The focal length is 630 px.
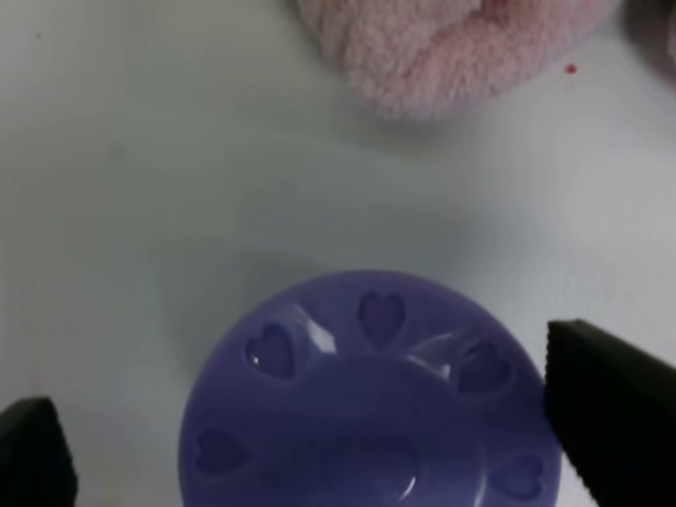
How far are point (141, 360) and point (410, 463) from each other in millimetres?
84

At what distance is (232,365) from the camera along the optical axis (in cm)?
11.2

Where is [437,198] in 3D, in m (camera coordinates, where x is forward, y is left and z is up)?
(0.159, -0.026, 0.015)

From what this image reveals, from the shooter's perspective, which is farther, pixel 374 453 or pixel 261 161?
pixel 261 161

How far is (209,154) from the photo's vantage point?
0.165m

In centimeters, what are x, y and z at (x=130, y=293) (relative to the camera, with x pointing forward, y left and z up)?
(16.6, 5.3, -0.9)

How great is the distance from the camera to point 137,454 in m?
0.165

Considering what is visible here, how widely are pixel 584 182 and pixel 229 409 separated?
101mm

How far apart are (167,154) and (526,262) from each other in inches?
3.74

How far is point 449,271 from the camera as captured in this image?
0.522 feet

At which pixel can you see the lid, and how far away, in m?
(359, 413), 0.112 m

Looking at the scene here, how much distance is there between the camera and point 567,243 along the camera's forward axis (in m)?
0.156

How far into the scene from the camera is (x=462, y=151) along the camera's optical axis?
0.159 metres

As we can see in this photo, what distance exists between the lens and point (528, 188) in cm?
15.7

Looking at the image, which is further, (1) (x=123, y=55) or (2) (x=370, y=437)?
(1) (x=123, y=55)

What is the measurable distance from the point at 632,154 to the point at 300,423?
4.10 inches

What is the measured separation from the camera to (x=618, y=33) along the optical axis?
0.510 feet
